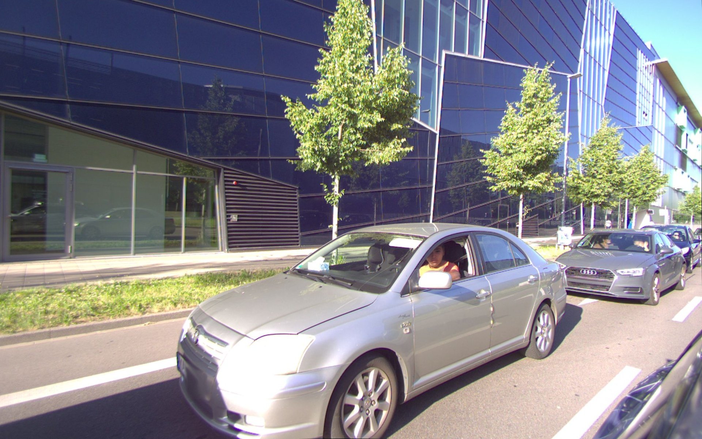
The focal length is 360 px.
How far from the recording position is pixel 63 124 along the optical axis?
9.12 meters

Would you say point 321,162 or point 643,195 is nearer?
point 321,162

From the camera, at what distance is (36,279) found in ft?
22.5

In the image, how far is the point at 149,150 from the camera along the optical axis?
34.2 ft

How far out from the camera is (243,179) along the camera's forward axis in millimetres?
11889

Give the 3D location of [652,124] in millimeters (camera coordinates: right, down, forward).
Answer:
(41306, -11771, 48946)

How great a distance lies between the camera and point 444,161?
18.9m

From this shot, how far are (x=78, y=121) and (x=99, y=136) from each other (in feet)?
2.36

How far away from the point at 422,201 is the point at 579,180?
38.0 feet

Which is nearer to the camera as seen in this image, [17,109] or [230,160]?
[17,109]

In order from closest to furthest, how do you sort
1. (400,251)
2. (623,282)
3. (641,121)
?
(400,251) → (623,282) → (641,121)

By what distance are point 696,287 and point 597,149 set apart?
52.4 feet

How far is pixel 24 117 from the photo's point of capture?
28.4ft

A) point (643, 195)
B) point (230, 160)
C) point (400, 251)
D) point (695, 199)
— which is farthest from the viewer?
point (695, 199)

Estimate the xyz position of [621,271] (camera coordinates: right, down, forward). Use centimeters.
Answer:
(515, 102, 680)

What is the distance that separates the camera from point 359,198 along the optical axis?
49.8ft

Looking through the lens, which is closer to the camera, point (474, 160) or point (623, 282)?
point (623, 282)

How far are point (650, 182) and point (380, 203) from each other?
964 inches

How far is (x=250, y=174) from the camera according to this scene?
12.1m

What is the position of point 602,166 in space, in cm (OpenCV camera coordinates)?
(1480, -274, 2099)

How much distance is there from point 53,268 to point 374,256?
7592mm

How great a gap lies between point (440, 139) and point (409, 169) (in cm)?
283

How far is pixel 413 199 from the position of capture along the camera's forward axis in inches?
684
